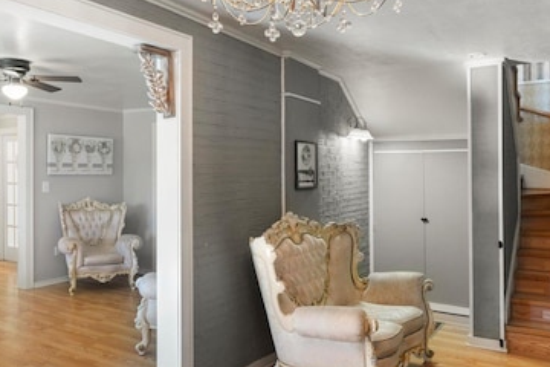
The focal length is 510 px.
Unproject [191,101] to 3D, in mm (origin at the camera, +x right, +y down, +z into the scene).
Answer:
(-485, -473, 2891)

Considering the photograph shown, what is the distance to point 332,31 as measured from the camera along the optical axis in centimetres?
343

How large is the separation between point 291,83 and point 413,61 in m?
1.06

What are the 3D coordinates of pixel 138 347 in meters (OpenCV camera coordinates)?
(-1.06, 1.27, 3.88)

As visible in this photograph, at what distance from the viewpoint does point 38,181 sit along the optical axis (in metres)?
6.07

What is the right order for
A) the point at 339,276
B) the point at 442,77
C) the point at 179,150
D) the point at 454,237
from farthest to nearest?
the point at 454,237 → the point at 442,77 → the point at 339,276 → the point at 179,150

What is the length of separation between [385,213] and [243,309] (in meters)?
3.21

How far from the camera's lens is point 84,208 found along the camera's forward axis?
633 cm

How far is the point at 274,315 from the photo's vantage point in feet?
10.4

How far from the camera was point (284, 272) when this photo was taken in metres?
3.21

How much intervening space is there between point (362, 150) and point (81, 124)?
3.67 metres

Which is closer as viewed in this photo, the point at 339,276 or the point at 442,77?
the point at 339,276

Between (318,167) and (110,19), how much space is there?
2587mm

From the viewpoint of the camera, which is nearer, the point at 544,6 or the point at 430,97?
the point at 544,6

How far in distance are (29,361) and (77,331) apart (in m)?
0.74

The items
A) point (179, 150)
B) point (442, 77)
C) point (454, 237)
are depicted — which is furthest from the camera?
point (454, 237)

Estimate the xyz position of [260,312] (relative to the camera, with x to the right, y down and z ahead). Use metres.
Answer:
(-0.11, 0.92, 3.65)

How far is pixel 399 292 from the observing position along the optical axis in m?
3.71

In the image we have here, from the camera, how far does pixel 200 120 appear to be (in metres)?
2.97

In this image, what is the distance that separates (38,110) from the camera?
604 centimetres

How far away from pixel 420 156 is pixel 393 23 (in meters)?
3.01

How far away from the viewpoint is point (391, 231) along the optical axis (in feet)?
20.3

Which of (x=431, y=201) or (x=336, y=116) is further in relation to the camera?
(x=431, y=201)
